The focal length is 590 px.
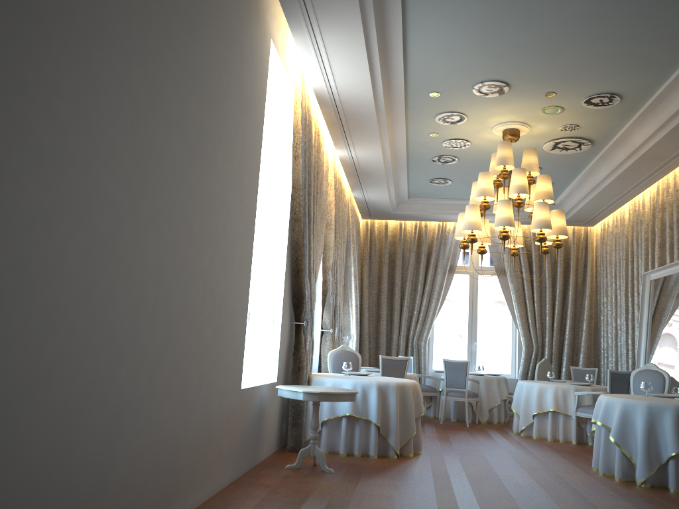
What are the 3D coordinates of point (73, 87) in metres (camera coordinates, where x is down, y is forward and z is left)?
(-0.71, 2.48, 1.12)

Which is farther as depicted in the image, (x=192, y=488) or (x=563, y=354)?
(x=563, y=354)

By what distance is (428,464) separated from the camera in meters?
6.28

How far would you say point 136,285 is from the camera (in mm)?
3116

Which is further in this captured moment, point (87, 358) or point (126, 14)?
point (126, 14)

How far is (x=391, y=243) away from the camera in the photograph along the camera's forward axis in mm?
13212

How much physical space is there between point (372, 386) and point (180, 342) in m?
3.34

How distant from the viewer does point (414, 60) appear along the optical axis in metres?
6.42

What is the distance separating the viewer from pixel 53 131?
2363 mm

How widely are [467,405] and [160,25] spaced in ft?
27.4

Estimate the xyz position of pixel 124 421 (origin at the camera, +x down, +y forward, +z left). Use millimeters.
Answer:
(866, 3053, 1114)

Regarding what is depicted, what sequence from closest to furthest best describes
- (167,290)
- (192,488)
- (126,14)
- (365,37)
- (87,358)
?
(87,358)
(126,14)
(167,290)
(192,488)
(365,37)

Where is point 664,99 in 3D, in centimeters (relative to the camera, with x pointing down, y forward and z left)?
(-181, 686, -378)

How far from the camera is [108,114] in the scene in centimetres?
277

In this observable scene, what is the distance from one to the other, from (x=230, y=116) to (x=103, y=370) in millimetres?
2379

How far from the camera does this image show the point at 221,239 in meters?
4.43

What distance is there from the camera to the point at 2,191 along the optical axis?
2.09 metres

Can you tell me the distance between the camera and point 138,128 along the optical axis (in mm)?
3074

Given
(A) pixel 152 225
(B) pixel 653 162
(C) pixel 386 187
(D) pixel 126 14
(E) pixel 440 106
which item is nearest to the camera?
(D) pixel 126 14

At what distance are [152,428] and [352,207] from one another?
8343 mm

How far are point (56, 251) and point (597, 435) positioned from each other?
620 cm

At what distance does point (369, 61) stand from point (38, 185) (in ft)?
14.4
